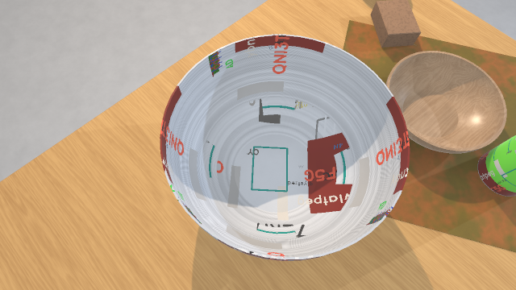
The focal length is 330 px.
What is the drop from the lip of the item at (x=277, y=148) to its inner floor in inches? 3.9
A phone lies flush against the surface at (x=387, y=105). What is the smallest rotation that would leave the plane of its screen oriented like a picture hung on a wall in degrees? 3
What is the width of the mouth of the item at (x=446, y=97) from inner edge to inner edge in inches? 4.9
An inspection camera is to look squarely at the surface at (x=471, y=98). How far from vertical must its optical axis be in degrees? 38
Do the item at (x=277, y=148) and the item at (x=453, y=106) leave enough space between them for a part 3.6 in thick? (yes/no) no
